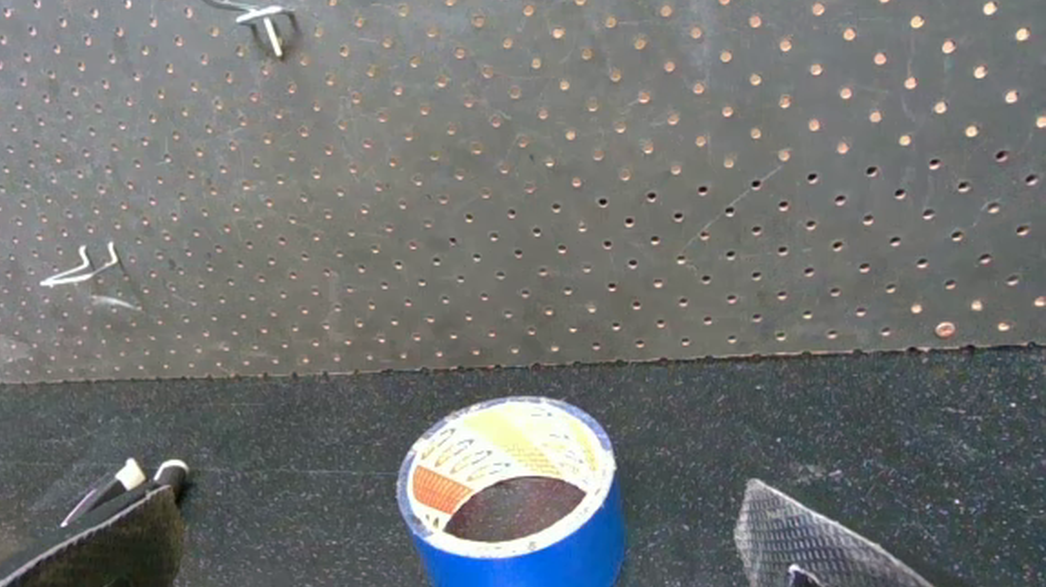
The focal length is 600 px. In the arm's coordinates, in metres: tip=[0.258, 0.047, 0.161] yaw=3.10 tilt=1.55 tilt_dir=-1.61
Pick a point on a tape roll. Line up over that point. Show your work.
Tape roll: at (523, 557)
Going straight down, the gripper lands: below the image
Offset right in the image: about -0.002 m
Offset up in the image: about 0.068 m
Image right, in the arm's axes = (cos(yaw), sin(yaw)) = (cos(3.10), sin(3.10)) = (-0.999, 0.042)
Image up, in the arm's axes = (-sin(yaw), cos(yaw)) = (-0.042, -0.999)
Move = offset right * image right + offset up * image up = -0.002 * (-0.999, 0.042) + 0.068 * (-0.042, -0.999) = (-0.001, -0.068) m
Goal = tip + move = (0.258, 0.047) + (-0.001, -0.068) = (0.257, -0.021) m
Length of the move = sqrt((-0.001)^2 + (-0.068)^2) = 0.068 m
Lined up to begin with (within 0.02 m)? 0.068 >= 0.02, so no
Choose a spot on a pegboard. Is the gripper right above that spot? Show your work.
Pegboard: at (643, 168)
Going straight down, the gripper lands: below the image
Offset right in the image: about 0.087 m
Offset up in the image: about 0.241 m
Image right, in the arm's axes = (cos(yaw), sin(yaw)) = (cos(3.10), sin(3.10)) = (-0.999, 0.042)
Image up, in the arm's axes = (-sin(yaw), cos(yaw)) = (-0.042, -0.999)
Move = offset right * image right + offset up * image up = 0.087 * (-0.999, 0.042) + 0.241 * (-0.042, -0.999) = (-0.097, -0.237) m
Goal = tip + move = (0.258, 0.047) + (-0.097, -0.237) = (0.161, -0.190) m
Length of the move = sqrt((-0.097)^2 + (-0.237)^2) = 0.256 m
Lined up (within 0.02 m)? 0.256 >= 0.02, so no
